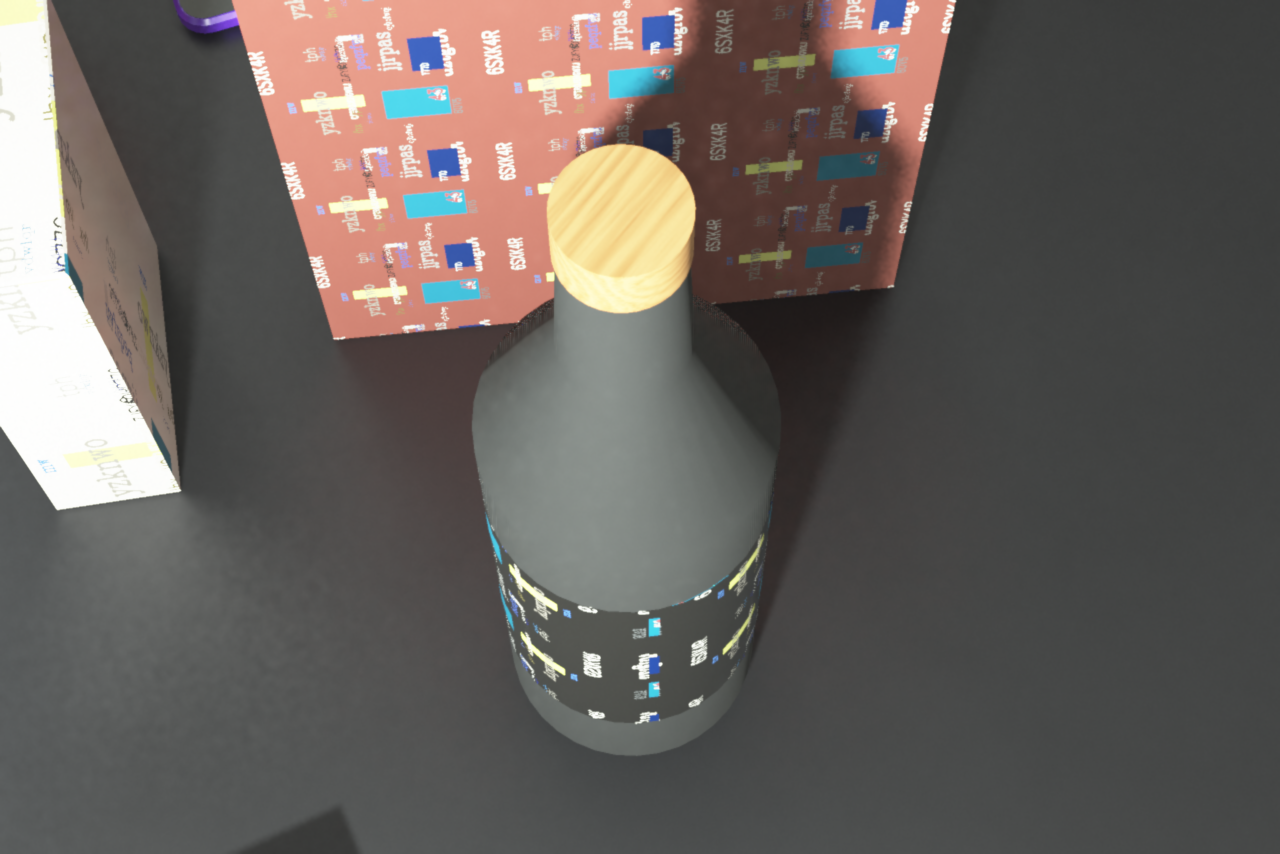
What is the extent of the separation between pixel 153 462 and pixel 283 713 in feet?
0.290

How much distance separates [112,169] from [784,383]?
0.226 meters

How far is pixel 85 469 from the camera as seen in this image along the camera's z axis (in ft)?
2.509

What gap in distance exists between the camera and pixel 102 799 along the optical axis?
758 mm

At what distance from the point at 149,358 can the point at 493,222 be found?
119 millimetres

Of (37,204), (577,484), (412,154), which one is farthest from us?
(412,154)

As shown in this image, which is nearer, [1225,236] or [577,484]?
[577,484]

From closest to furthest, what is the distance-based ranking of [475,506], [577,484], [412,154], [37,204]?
[577,484] < [37,204] < [412,154] < [475,506]

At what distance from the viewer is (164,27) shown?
85.8cm

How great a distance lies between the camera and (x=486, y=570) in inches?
30.89

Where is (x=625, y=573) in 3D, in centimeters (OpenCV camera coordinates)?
(-0.4, 3.5, 59.3)

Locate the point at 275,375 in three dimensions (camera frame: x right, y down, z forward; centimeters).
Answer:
(-12.0, -1.7, 81.0)

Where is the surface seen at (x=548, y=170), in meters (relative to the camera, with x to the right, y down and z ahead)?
(-0.027, -0.075, 0.717)

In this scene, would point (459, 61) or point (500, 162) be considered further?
point (500, 162)

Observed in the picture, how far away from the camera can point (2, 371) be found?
2.261 feet

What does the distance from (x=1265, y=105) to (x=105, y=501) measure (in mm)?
413

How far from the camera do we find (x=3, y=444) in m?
0.801

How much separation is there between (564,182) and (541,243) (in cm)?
26.4

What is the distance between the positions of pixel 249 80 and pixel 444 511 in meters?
0.174

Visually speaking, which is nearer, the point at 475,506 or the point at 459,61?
the point at 459,61

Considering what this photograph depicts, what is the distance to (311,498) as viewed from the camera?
79.4cm

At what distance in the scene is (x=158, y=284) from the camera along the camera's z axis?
2.676ft

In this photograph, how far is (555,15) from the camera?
2.093 feet
